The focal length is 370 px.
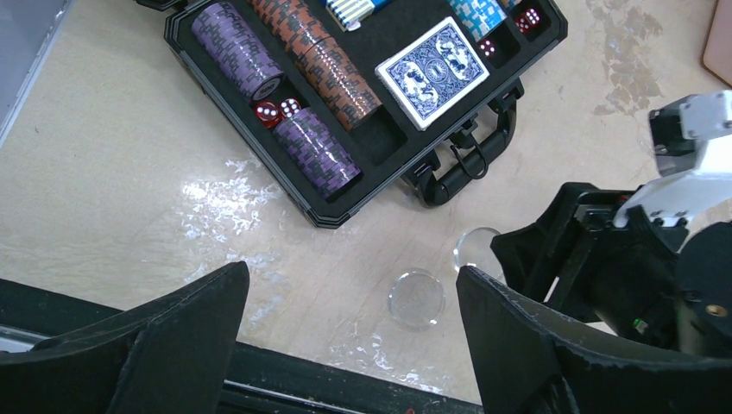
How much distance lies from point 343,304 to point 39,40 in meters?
0.343

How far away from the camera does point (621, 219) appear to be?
0.207 metres

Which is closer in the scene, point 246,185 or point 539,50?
point 246,185

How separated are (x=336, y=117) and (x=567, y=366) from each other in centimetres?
27.3

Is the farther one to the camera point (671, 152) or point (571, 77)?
point (571, 77)

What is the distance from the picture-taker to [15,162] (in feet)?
0.969

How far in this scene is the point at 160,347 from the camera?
0.084m

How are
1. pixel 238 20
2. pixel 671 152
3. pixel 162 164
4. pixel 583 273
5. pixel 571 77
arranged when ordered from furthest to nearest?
pixel 571 77 → pixel 162 164 → pixel 238 20 → pixel 583 273 → pixel 671 152

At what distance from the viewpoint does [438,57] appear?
1.091ft

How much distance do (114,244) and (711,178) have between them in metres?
0.411

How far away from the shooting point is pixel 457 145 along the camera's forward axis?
36.6 centimetres

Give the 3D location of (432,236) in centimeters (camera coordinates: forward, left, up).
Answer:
(38.7, -6.4, -2.9)

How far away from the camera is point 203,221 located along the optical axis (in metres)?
0.330

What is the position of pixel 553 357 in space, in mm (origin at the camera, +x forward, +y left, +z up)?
(73, -36, -29)

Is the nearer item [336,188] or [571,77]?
[336,188]

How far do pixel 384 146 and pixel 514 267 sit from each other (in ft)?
0.496

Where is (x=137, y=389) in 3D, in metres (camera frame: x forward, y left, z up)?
(0.076, 0.048, -0.037)

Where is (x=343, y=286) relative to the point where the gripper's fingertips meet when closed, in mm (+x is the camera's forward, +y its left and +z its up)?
(212, 19, -51)

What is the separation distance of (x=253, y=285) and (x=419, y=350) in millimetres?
177

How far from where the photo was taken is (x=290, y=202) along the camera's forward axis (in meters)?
0.351

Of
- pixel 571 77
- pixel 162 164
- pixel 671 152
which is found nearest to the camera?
pixel 671 152

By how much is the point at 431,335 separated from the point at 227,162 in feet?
0.859

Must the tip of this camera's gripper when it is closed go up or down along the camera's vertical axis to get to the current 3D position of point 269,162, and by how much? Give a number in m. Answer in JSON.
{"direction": "up", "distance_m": 0.061}

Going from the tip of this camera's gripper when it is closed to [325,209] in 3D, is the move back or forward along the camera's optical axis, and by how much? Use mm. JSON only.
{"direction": "forward", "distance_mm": 161}

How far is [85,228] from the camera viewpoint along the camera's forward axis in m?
0.305

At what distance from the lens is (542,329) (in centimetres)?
8.2

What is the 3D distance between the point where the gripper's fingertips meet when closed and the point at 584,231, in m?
0.151
